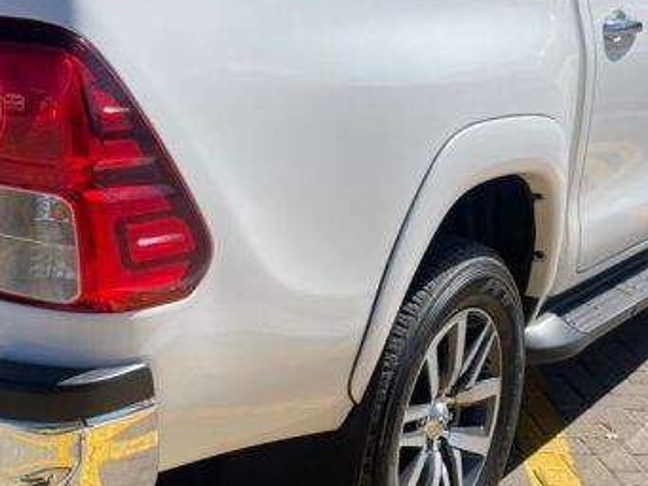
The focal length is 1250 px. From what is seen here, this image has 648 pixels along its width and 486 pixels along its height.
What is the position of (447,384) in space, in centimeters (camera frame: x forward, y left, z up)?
(311, -29, -34)

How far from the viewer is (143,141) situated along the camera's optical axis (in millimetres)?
2020

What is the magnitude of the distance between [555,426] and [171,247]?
2.49m

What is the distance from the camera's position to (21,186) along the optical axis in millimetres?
1980

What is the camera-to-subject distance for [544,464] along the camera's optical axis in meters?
4.00

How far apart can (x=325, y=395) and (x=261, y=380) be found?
0.23 metres

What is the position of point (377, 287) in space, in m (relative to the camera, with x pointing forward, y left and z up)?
(2.58, -0.11, -0.09)

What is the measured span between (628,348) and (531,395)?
677 millimetres

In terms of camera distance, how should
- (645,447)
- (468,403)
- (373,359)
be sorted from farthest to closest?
(645,447) > (468,403) > (373,359)

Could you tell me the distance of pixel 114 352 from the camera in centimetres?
205

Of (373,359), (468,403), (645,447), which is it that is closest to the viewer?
(373,359)

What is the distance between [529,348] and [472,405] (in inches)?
11.2

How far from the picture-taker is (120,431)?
204cm

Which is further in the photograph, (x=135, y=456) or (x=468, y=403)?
(x=468, y=403)

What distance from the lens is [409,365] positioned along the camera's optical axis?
2764mm

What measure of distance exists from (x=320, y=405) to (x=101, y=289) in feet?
2.22

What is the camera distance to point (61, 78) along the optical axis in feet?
6.32

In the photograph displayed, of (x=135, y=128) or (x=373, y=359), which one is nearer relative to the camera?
(x=135, y=128)

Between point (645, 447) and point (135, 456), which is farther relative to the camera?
point (645, 447)

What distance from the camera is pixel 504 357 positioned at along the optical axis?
3.28m

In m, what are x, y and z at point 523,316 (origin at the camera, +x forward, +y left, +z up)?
(3.38, -0.52, -0.19)

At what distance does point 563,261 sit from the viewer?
11.6 ft

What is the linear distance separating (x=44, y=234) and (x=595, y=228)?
2.11 metres
